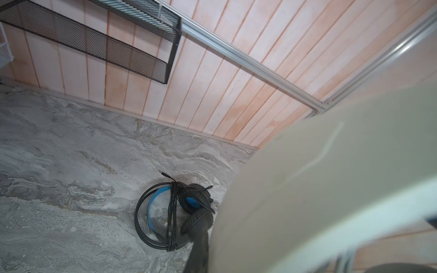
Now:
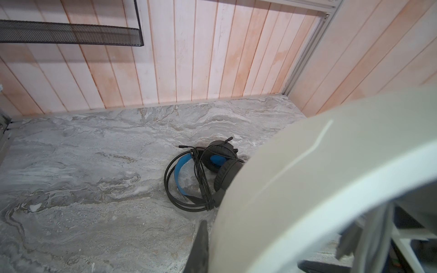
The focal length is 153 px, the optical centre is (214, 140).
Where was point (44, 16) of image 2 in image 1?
[86, 16]
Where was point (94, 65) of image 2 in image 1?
[112, 68]
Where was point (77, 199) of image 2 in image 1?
[41, 196]
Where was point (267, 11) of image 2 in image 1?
[275, 89]
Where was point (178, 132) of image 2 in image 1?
[165, 157]
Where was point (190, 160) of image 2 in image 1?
[168, 190]
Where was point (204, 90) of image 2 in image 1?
[202, 124]
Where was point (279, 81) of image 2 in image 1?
[266, 141]
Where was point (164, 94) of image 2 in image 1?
[165, 114]
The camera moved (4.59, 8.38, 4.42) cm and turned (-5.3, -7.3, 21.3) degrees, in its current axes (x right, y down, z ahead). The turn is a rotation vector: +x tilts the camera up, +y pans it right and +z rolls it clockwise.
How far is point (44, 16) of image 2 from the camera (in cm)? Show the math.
Match in image 1: (86, 16)
Lens distortion: small, but non-square pixels can throw off triangulation
Estimated depth ≈ 39.1 cm
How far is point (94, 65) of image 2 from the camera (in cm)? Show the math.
Match in image 1: (112, 68)
Lens distortion: small, but non-square pixels can throw off triangulation
Estimated depth ≈ 49.9 cm
